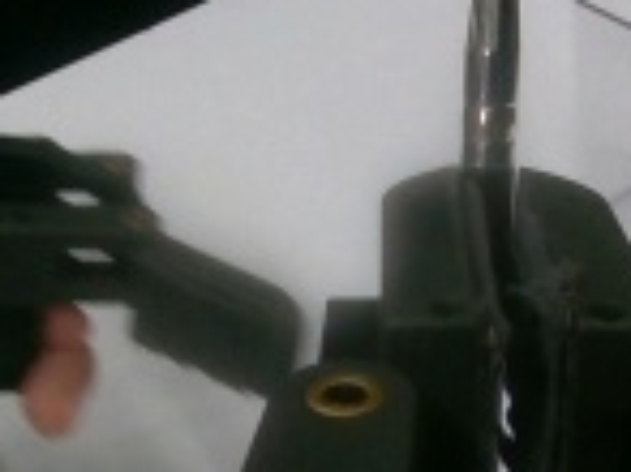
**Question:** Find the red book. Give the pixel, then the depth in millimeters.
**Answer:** I can't see the red book here.

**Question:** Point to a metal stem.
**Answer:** (487, 40)

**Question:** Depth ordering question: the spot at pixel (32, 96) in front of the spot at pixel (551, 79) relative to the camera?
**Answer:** Nope

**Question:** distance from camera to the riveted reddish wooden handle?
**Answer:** I can't tell, because I don't see any riveted reddish wooden handle.

